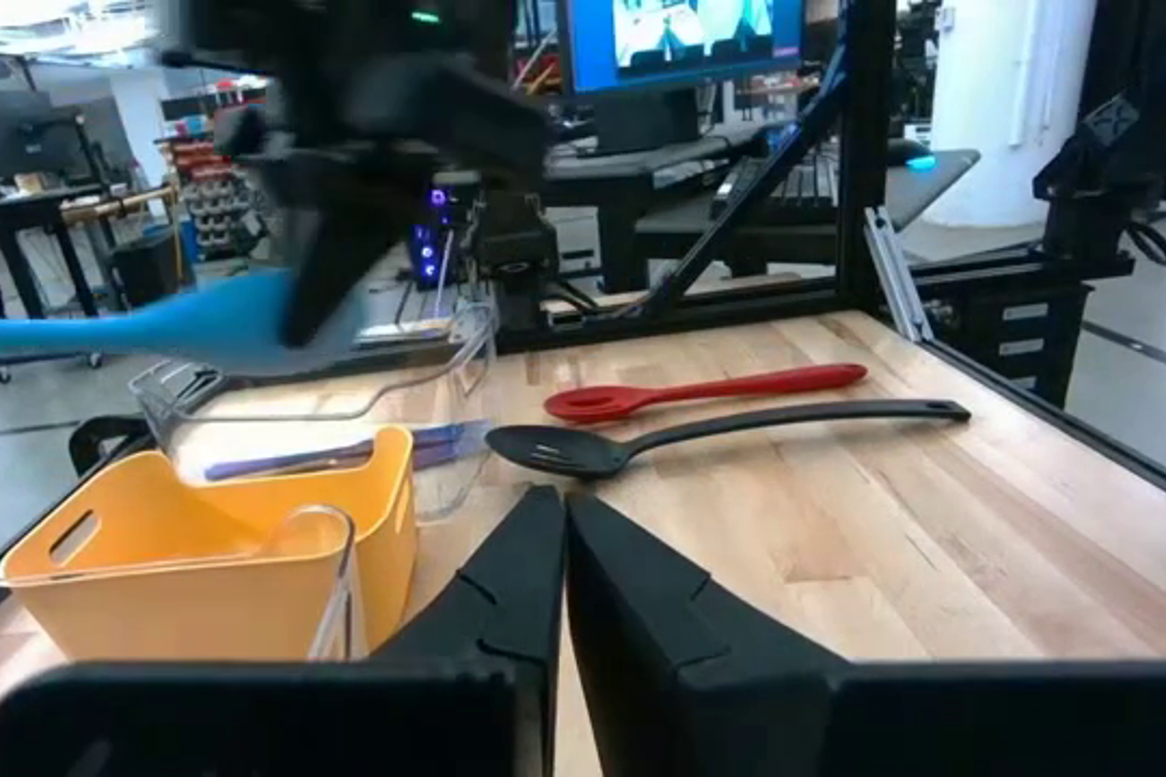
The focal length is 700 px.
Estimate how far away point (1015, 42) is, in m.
2.898
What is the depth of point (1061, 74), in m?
2.823
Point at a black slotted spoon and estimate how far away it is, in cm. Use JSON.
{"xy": [579, 454], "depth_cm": 49.7}
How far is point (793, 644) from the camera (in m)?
0.062
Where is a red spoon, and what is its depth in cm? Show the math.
Position in the image: (599, 402)
Edge pixels: (545, 409), (861, 379)
Size in the image = √((861 - 545)² + (409 - 379)²) = 317 px
Physical size ≈ 25.0 cm
Depth = focal length × physical size / size in the image = 700 × 25.0 / 317 = 55.2 cm
